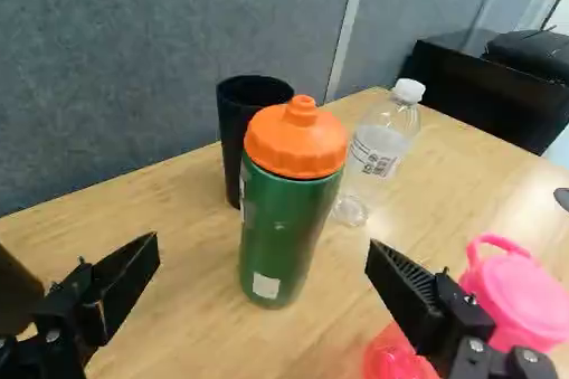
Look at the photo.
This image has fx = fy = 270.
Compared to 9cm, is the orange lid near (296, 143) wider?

no

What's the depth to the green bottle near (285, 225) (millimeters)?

approx. 187mm

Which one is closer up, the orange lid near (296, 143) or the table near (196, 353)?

the orange lid

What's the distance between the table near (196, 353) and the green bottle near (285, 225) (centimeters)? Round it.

approx. 17cm

